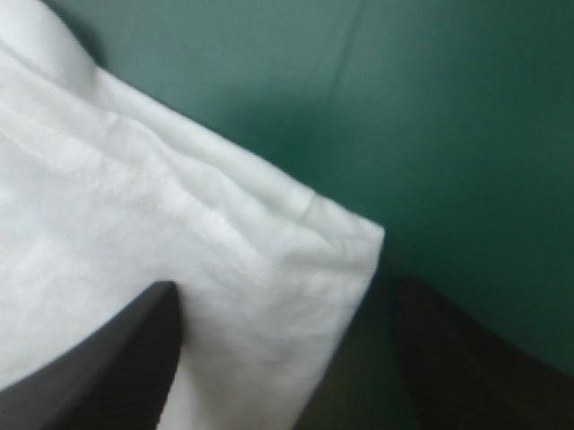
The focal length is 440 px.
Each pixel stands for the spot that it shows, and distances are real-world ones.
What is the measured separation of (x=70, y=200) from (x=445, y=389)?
0.322 ft

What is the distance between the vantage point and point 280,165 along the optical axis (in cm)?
11.5

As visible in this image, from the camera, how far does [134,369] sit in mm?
88

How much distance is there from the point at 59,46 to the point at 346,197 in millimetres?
82

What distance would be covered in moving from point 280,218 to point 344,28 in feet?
0.164

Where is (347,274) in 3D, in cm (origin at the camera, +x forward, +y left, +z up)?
(11.5, -1.7, -2.1)

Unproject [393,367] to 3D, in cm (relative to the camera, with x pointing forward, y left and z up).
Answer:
(12.2, -3.0, -4.8)

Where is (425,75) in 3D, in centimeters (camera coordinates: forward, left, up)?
(11.0, -3.5, 2.9)

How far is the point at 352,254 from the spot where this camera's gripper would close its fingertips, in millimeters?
23

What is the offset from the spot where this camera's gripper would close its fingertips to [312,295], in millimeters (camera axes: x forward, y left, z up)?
(-4, -6, 5)

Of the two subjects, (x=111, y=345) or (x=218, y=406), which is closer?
(x=111, y=345)

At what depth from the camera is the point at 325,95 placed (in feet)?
0.367

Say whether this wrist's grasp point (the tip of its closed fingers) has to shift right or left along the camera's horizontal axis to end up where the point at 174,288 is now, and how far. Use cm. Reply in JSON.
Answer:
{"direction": "left", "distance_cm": 3.0}

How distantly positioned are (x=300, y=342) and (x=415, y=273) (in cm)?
3.6

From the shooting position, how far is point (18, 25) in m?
0.111

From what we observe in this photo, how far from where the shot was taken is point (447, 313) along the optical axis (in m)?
0.094

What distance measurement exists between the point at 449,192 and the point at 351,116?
0.105 feet

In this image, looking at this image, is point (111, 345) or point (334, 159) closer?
point (111, 345)

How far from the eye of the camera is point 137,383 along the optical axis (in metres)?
0.090

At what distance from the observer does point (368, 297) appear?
0.119 metres

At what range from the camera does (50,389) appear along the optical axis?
70 mm

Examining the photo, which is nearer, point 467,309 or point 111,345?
point 111,345

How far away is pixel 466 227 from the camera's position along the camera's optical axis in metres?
0.115

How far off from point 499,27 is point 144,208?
0.322 ft

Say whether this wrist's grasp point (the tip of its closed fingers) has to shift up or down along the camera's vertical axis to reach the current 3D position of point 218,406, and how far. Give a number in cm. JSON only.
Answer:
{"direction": "down", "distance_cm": 2.8}
